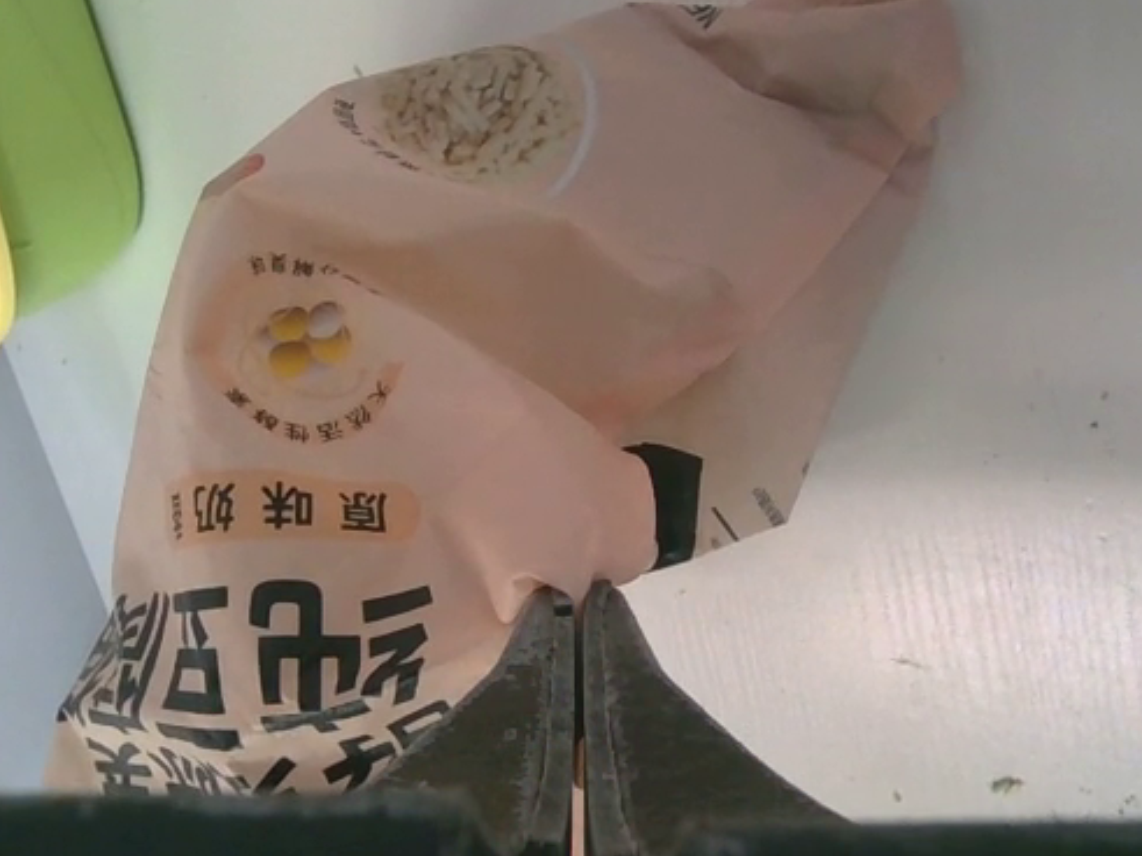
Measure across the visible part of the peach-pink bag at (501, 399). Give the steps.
Real size ~ 8.0 cm
Edges: (314, 100), (614, 579)
Size in the image = sqrt((614 - 314)**2 + (579 - 100)**2) = 565 px
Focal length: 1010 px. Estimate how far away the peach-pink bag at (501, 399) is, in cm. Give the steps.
Distance = focal length * real size / size in the image = 1010 * 8.0 / 565 = 14.3 cm
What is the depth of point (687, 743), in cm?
8.9
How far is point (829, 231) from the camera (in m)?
0.18
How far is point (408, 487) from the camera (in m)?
0.14
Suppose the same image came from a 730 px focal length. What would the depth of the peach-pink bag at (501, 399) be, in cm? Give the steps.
Distance = focal length * real size / size in the image = 730 * 8.0 / 565 = 10.3 cm
